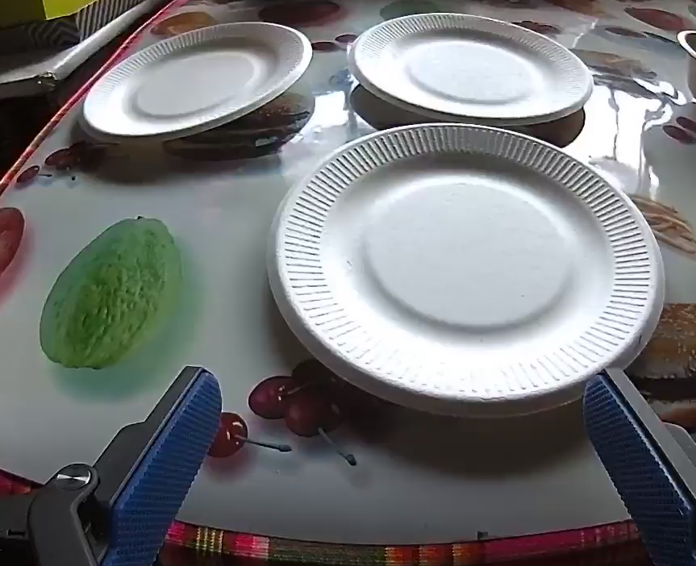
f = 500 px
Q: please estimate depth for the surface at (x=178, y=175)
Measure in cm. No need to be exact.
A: around 27 cm
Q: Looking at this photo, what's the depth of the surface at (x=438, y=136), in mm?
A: around 263 mm
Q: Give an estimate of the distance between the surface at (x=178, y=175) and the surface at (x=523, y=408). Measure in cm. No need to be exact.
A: around 22 cm
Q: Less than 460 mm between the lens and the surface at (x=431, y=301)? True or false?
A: true
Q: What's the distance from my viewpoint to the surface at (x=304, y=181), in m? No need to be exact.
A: around 0.24 m
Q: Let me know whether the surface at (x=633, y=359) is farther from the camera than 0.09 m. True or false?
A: true
